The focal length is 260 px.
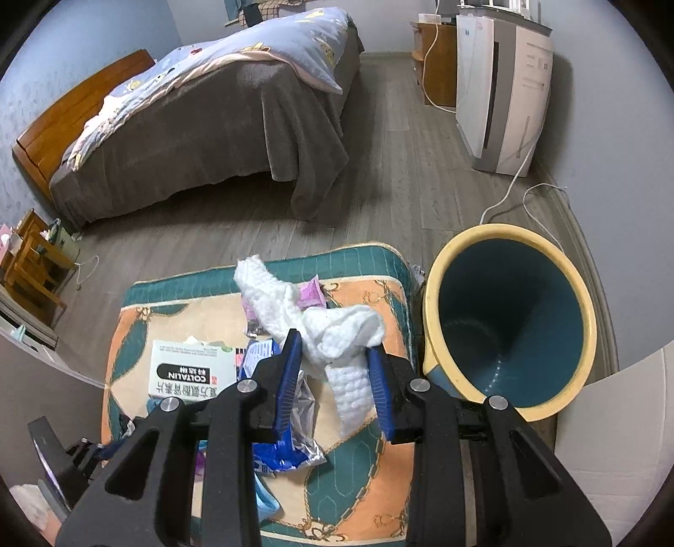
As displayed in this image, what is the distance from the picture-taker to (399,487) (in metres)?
0.19

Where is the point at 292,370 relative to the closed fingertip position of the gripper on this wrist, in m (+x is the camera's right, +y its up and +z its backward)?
(-0.016, 0.001, 0.038)

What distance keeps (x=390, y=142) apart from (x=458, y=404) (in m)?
1.06

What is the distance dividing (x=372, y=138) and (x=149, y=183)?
93.8cm

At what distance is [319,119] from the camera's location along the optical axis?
62.6 cm

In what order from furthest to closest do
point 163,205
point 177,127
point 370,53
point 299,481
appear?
1. point 370,53
2. point 163,205
3. point 177,127
4. point 299,481

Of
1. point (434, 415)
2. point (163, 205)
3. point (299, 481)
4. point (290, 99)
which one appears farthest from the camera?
point (163, 205)

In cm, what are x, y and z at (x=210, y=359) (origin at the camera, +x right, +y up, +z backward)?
(-14.4, -9.9, -26.8)

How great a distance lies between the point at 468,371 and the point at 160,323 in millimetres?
575

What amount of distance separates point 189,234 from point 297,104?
0.60m

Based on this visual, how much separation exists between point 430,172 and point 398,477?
863 millimetres

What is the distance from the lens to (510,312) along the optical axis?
15.54 inches

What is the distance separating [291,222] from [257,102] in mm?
372

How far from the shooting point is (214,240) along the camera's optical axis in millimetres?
789

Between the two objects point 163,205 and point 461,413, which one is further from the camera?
point 163,205

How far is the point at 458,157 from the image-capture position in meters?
0.83

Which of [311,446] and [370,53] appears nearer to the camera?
[311,446]

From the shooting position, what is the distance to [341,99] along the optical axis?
963 mm

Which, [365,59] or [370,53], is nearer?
[365,59]

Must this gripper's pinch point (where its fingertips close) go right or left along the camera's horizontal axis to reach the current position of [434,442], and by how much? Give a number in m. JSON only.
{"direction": "right", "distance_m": 0.024}

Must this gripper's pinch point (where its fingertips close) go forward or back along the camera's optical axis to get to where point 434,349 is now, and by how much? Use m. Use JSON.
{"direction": "forward", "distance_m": 0.110}

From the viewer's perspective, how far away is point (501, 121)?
58.7 centimetres

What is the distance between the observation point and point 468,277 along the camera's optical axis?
356mm

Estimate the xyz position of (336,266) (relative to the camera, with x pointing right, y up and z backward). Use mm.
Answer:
(4, 12, -346)

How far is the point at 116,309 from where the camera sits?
72.1cm

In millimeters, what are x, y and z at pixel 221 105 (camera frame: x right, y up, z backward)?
(-294, 448, -528)

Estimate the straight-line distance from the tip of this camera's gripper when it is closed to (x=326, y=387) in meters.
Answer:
0.17
